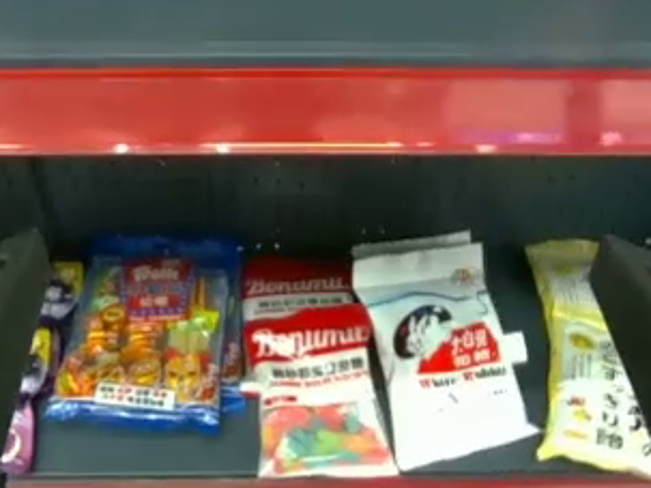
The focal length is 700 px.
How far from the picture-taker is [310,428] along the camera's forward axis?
63.1cm

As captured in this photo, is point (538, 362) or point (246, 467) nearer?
point (246, 467)

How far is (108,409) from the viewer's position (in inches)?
24.40

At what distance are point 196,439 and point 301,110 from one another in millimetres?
389

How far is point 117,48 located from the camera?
0.334 meters

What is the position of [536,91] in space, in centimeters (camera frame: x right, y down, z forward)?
(9.9, -7.1, 34.7)

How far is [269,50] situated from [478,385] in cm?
43.1

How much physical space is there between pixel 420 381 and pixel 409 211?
21.2cm

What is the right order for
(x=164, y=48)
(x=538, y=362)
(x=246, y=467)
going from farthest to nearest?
1. (x=538, y=362)
2. (x=246, y=467)
3. (x=164, y=48)

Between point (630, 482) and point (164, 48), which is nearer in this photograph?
point (164, 48)

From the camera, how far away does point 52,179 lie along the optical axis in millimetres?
728

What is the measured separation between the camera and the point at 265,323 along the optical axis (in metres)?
0.692

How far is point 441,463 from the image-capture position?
0.636 m

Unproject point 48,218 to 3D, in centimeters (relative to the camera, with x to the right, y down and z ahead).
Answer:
(-30.7, -2.8, 76.1)

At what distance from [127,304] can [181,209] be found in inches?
4.83

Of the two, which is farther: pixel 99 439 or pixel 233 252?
pixel 233 252

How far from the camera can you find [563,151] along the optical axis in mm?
357

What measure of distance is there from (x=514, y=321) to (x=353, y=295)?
0.175m

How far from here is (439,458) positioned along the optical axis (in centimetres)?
63.6

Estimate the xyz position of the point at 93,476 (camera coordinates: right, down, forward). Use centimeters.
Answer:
(-20.6, 20.7, 59.8)

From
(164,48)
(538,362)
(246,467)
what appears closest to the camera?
(164,48)

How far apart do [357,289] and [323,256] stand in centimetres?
11.7

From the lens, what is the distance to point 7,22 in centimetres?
35.1
